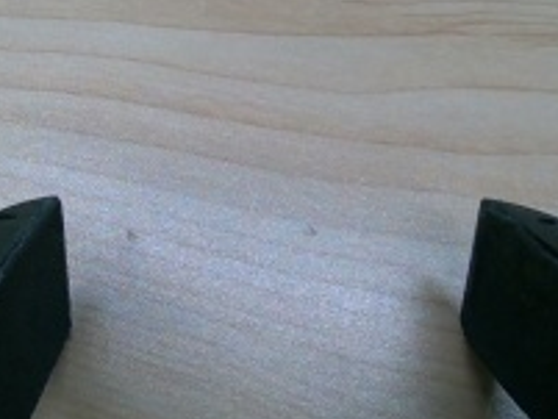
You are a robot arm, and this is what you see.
### How much distance lies between the spot at pixel x=348, y=95 and the spot at pixel x=531, y=81, point to point in cm? Format: JSON
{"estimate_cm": 4.1}

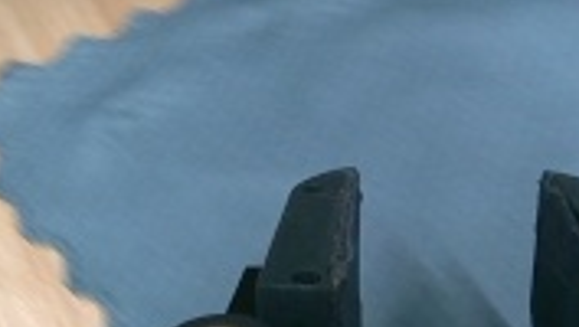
### How much distance lies between the spot at pixel x=142, y=135 and the spot at pixel x=266, y=27, point to point in cm? Format: JSON
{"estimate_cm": 3.6}

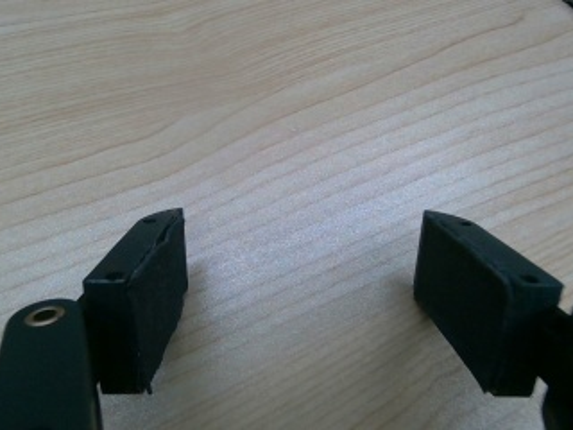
### How much distance lies between the spot at pixel x=119, y=326 and the spot at pixel x=450, y=294, point to point in cm? Format: JSON
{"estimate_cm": 6.3}

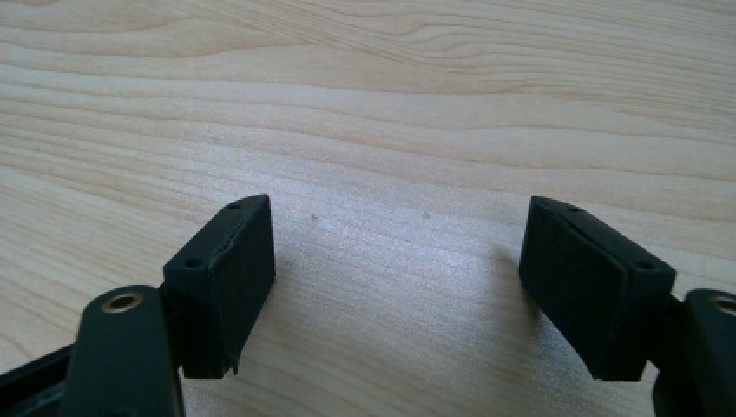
### How much distance lies between the spot at pixel x=351, y=120 and the spot at pixel x=558, y=244, point to point in cm? Format: JSON
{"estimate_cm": 7.8}

